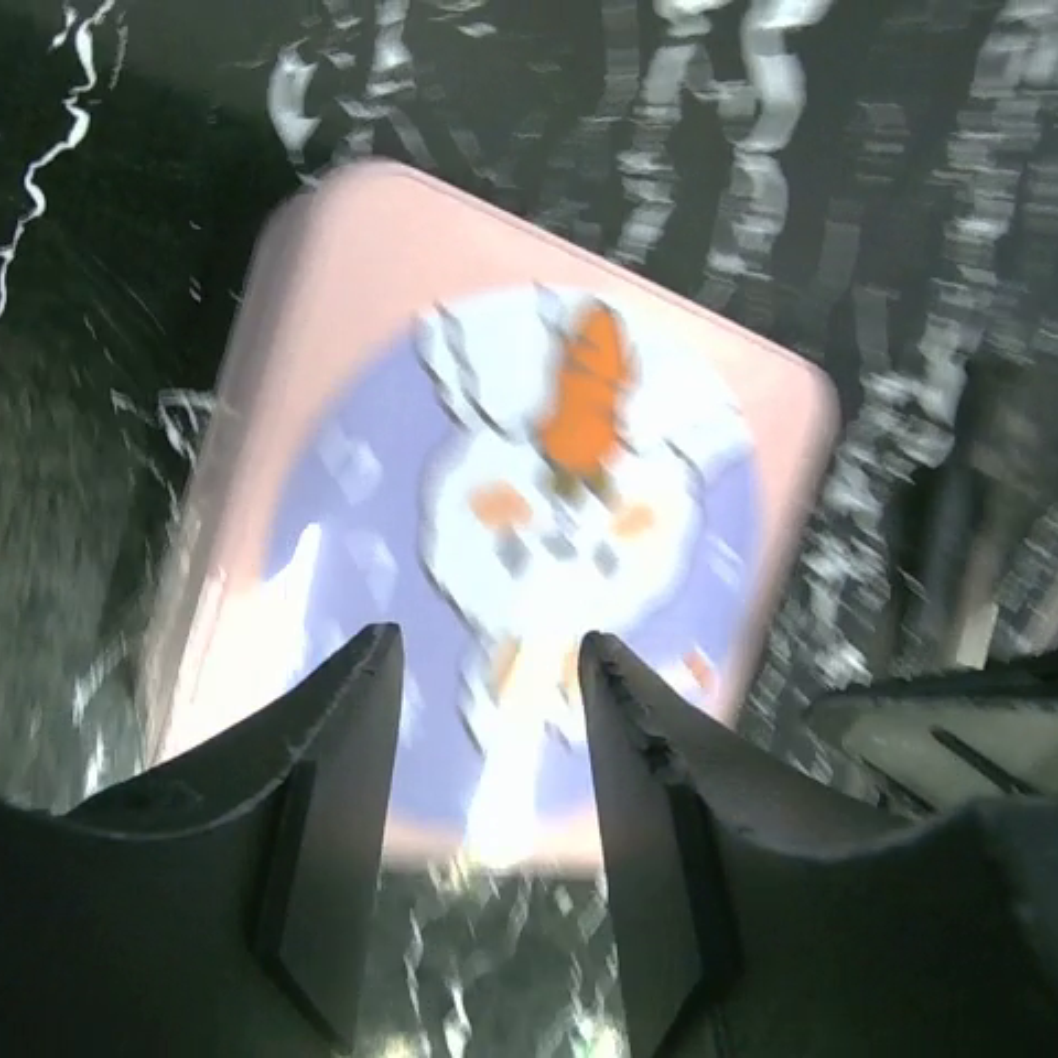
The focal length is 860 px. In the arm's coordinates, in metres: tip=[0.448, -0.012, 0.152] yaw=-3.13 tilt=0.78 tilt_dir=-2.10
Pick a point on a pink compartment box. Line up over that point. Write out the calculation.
Pink compartment box: at (486, 441)
Spot straight below the gripper: (347, 549)
Gap right in the image: about 0.038 m
Gap up in the image: about 0.027 m
Image right, in the arm's axes = (cos(yaw), sin(yaw)) = (cos(-3.13), sin(-3.13)) = (-1.000, -0.012)
Image up, in the arm's axes = (-sin(yaw), cos(yaw)) = (0.012, -1.000)
Move = gap right * image right + gap up * image up = 0.038 * (-1.000, -0.012) + 0.027 * (0.012, -1.000) = (-0.038, -0.027) m
Goal = tip + move = (0.448, -0.012) + (-0.038, -0.027) = (0.410, -0.039) m
Length of the move = sqrt((-0.038)^2 + (-0.027)^2) = 0.047 m
Lined up before moving (within 0.02 m)? 0.047 >= 0.02, so no
